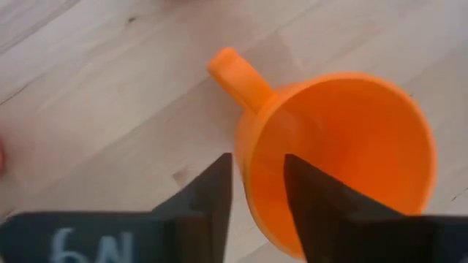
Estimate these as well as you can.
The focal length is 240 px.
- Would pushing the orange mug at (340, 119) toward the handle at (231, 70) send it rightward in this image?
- No.
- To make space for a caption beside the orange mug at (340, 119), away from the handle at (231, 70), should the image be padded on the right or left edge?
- Right.
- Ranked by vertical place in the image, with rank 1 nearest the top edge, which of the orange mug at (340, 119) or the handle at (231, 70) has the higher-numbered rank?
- The orange mug.
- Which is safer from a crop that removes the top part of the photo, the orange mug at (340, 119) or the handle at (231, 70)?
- The orange mug.
